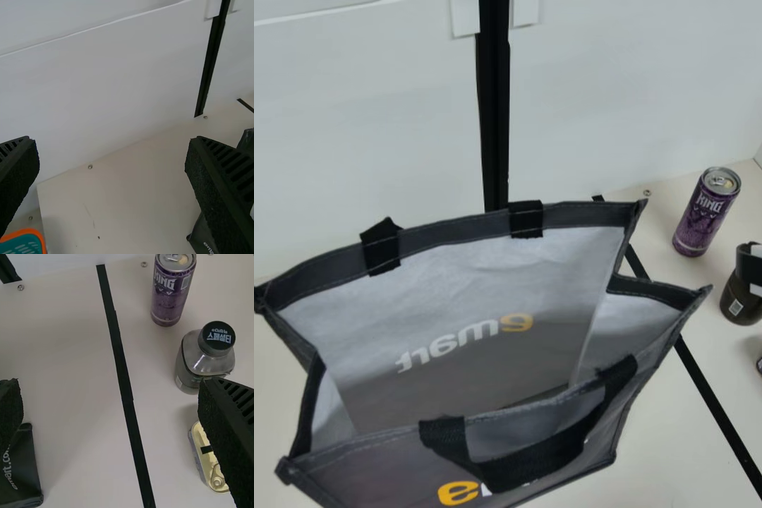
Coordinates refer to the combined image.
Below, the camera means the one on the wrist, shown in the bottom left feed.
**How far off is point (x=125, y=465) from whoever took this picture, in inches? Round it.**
16 in or so.

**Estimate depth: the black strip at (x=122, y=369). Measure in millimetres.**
463 mm.

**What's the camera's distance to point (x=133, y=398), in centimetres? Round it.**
Roughly 45 cm.

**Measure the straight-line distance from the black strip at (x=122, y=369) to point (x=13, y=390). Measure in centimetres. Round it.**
It comes to 36 cm.

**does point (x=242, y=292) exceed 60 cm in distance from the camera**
Nope.

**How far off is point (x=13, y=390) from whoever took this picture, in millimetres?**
Roughly 104 mm from the viewpoint.

